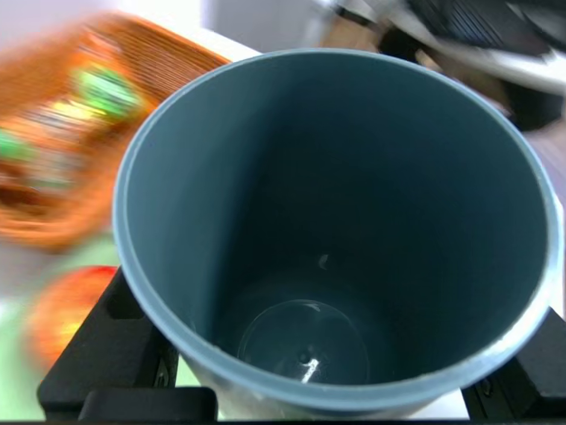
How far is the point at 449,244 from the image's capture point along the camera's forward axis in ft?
0.378

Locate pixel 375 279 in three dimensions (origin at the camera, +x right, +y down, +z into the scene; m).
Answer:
(0.037, 0.026, 0.155)

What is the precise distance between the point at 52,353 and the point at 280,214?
196mm

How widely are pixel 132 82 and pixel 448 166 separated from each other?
0.463 m

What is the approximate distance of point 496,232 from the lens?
0.095 m

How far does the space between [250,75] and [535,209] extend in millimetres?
76

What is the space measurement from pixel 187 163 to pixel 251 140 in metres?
0.025

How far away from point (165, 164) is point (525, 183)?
8.2cm

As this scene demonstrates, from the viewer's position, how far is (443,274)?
0.390ft

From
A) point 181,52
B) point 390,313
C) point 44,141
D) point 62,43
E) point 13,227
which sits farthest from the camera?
point 181,52

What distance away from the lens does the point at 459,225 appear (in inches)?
4.31

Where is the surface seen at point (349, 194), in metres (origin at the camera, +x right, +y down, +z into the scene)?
(0.023, -0.006, 0.137)

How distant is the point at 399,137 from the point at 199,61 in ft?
1.307

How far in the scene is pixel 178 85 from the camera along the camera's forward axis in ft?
1.571

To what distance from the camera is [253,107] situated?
0.113 m

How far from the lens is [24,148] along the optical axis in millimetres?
320

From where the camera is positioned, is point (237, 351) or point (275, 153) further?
point (237, 351)

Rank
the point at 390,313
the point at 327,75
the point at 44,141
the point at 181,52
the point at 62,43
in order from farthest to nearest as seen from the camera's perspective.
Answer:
the point at 181,52 > the point at 62,43 > the point at 44,141 > the point at 390,313 > the point at 327,75

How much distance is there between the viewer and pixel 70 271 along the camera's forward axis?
32.6 cm

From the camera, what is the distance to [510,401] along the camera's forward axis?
8.3 centimetres

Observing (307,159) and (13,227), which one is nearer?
(307,159)

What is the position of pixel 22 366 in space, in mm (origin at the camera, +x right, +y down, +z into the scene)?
(-189, 111, 272)
